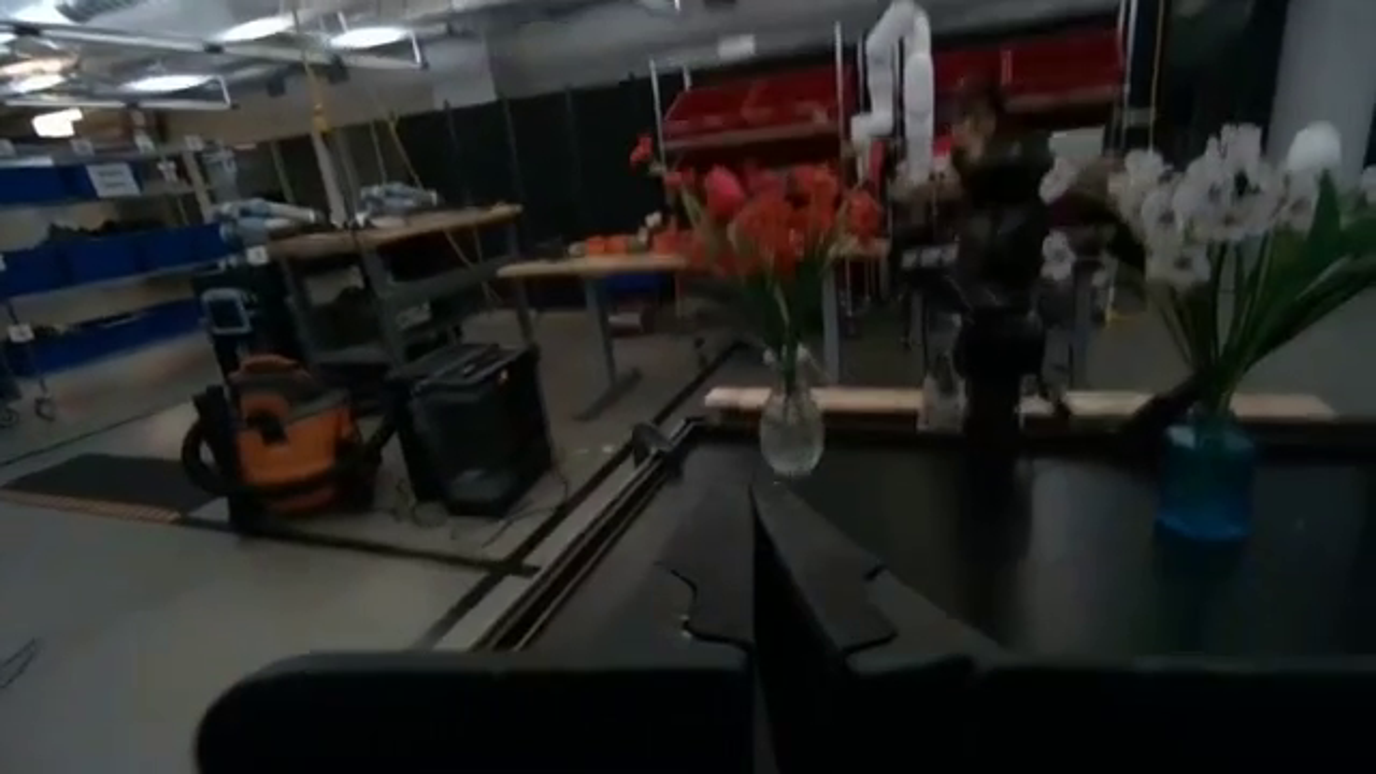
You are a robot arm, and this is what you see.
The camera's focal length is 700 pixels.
**In the picture, does the path from the white bloom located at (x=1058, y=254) to the blue vase go down or up?**
down

**Does the blue vase have to move left or right to be centred horizontally in the picture?**
left

**hey, quick one: which side does the white bloom need to scoot toward to be centred horizontally in the picture?**
left

